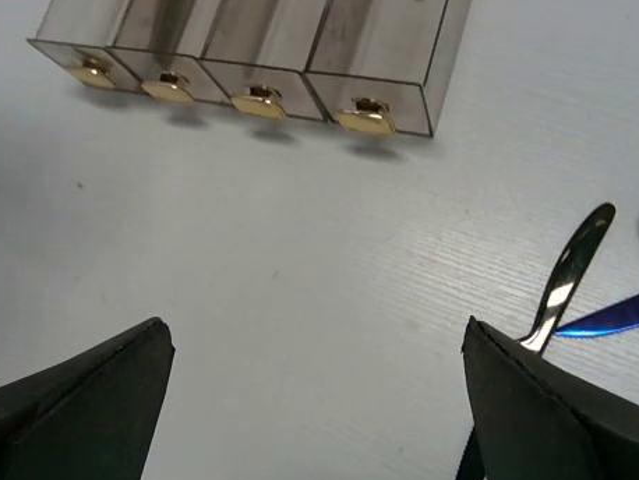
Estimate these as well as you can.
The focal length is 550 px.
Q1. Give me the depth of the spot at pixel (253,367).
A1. around 373 millimetres

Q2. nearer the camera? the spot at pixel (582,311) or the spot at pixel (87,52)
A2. the spot at pixel (582,311)

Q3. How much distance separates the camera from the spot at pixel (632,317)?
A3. around 309 millimetres

